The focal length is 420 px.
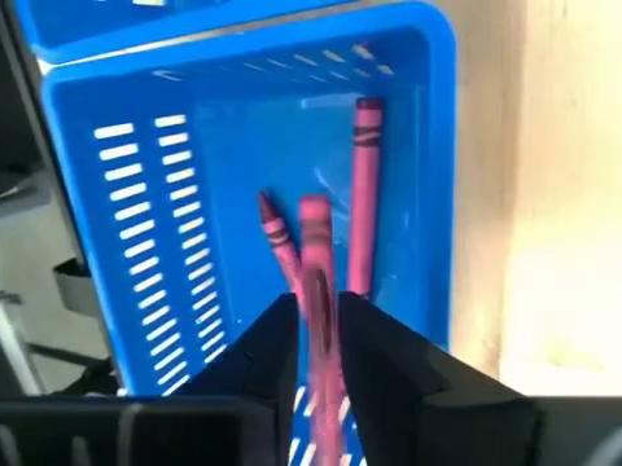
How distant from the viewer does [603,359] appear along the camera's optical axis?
138 mm

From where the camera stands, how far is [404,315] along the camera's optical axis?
156 mm

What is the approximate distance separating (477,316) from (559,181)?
2.03 inches

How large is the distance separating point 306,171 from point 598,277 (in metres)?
0.10

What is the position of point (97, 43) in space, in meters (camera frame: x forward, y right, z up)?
(0.103, -0.054, 0.048)

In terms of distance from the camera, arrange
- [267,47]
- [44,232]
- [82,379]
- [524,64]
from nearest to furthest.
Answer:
[267,47] < [524,64] < [82,379] < [44,232]

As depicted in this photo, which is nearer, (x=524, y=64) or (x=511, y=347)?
(x=524, y=64)

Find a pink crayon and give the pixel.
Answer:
(316, 280)

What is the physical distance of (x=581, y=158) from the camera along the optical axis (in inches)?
4.80

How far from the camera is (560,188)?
4.98 inches

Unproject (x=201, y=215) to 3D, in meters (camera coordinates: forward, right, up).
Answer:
(0.169, -0.045, 0.007)

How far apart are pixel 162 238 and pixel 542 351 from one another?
137mm

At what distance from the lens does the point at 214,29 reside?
92mm

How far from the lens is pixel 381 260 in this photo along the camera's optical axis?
0.15m

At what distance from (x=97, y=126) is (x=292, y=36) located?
0.07m

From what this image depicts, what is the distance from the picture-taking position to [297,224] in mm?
161

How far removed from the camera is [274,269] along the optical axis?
17.2cm

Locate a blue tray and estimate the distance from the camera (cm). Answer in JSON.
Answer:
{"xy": [117, 194], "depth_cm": 13.3}

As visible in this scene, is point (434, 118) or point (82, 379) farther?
point (82, 379)
